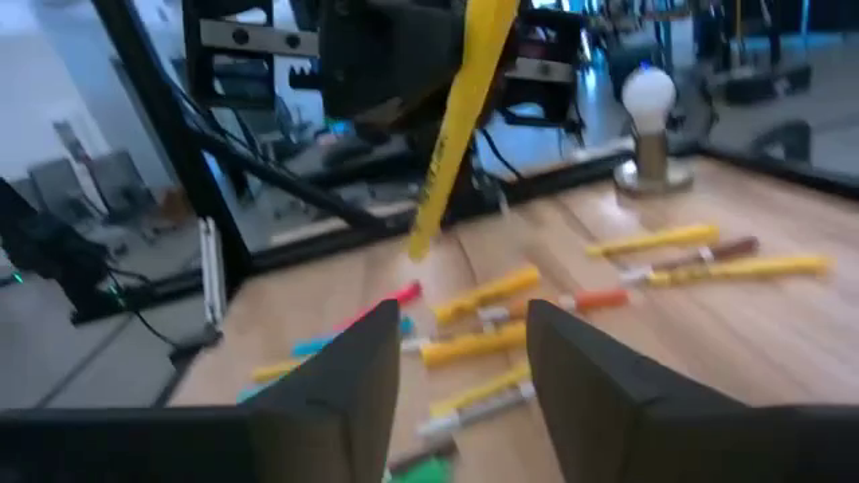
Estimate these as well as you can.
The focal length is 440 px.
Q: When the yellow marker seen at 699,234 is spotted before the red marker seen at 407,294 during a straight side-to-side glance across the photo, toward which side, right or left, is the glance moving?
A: left
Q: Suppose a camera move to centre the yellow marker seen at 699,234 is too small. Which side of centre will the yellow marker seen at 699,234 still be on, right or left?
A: right
